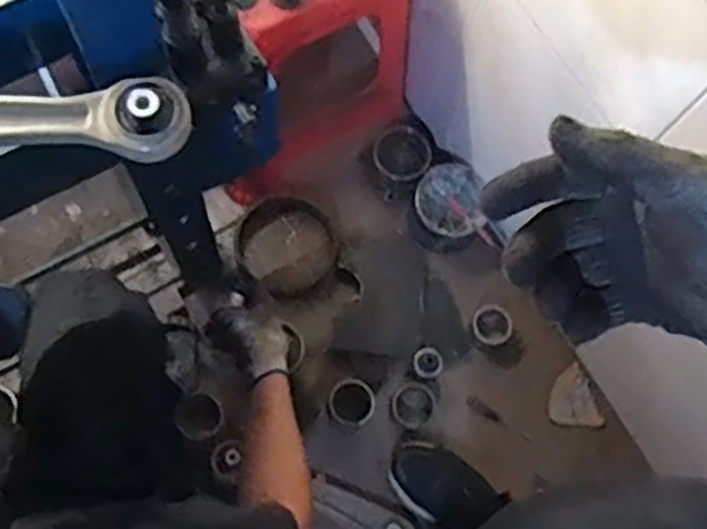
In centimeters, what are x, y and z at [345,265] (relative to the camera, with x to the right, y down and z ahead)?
(-1.3, 0.2, 134.3)

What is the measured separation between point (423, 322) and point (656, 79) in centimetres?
61.5

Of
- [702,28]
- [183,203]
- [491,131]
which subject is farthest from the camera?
[491,131]

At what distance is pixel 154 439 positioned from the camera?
103.5cm

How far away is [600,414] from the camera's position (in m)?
1.275

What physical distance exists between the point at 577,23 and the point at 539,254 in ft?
1.872

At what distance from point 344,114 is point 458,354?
433mm

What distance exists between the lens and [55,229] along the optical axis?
1.338 m

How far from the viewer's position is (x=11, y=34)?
0.741 meters

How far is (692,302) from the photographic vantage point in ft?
1.267

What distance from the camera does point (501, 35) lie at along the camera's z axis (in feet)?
3.480

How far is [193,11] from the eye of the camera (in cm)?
80.4

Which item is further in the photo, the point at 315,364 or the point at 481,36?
the point at 315,364

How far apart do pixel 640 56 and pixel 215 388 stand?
0.763 m

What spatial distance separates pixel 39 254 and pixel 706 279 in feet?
3.915

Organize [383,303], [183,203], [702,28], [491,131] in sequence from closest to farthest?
[702,28], [183,203], [491,131], [383,303]

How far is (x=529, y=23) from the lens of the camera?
0.987 m

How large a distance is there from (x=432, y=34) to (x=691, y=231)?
36.14 inches

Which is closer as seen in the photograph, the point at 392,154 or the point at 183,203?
the point at 183,203

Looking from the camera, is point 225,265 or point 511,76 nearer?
point 511,76

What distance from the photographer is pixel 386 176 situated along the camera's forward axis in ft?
4.434

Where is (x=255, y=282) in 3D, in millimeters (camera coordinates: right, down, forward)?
(-158, 28, 1314)

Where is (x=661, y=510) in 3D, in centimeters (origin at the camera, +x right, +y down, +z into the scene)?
(17.5, 14.0, 48.1)
